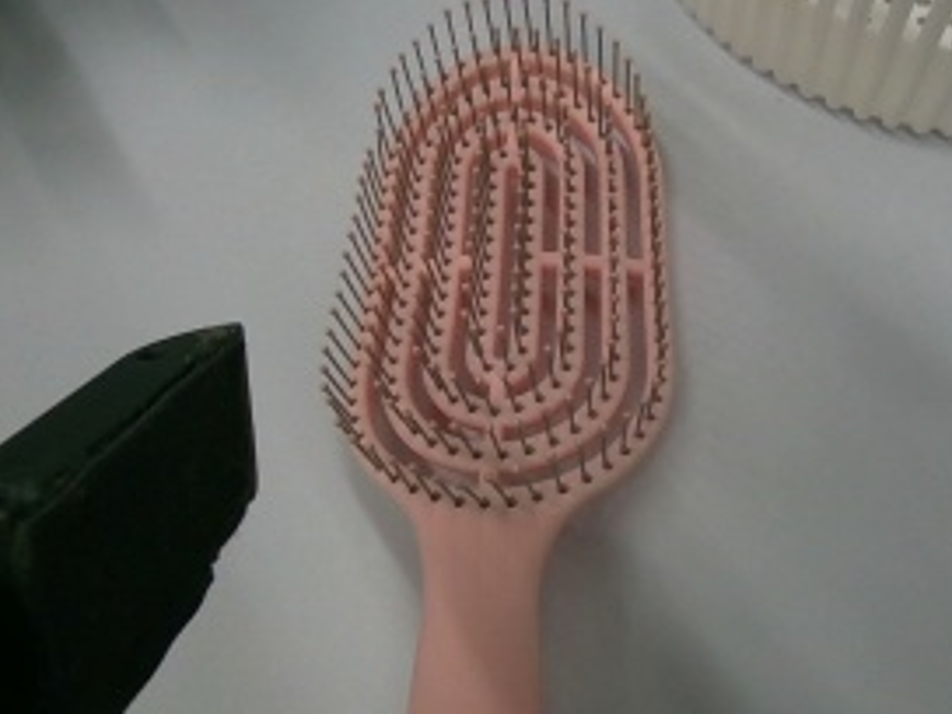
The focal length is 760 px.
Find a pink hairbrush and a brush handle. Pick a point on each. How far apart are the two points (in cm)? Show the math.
Pink hairbrush: pixel (498, 355), depth ≈ 16.0 cm
Brush handle: pixel (477, 663), depth ≈ 12.3 cm
Offset across the image ≈ 4.7 cm
Depth offset = 16.0 - 12.3 = 3.7 cm
Distance = √(offset across the image² + depth offset²) = √(4.7² + 3.7²) = 6.0 cm
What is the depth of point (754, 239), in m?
0.184
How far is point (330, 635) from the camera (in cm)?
14.9
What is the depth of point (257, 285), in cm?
19.2
